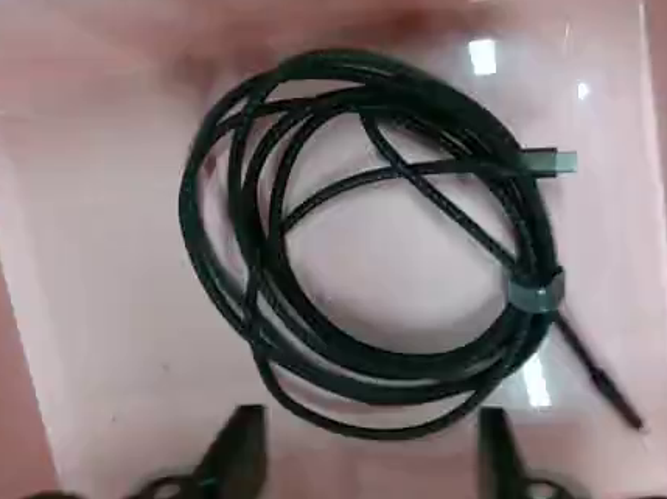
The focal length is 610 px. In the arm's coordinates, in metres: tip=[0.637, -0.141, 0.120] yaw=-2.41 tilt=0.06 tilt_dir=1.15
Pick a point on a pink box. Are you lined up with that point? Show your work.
Pink box: at (611, 2)
Spot straight below the gripper: (404, 312)
Gap right in the image: about 0.084 m
Gap up in the image: about 0.129 m
Image right, in the arm's axes = (cos(yaw), sin(yaw)) = (cos(-2.41), sin(-2.41)) = (-0.744, -0.668)
Image up, in the arm's axes = (-sin(yaw), cos(yaw)) = (0.668, -0.744)
Move = gap right * image right + gap up * image up = 0.084 * (-0.744, -0.668) + 0.129 * (0.668, -0.744) = (0.024, -0.152) m
Target = tip + move = (0.637, -0.141) + (0.024, -0.152) = (0.661, -0.293) m
Distance to move = sqrt(0.024^2 + (-0.152)^2) = 0.154 m
Lined up (within 0.02 m)? 0.154 >= 0.02, so no
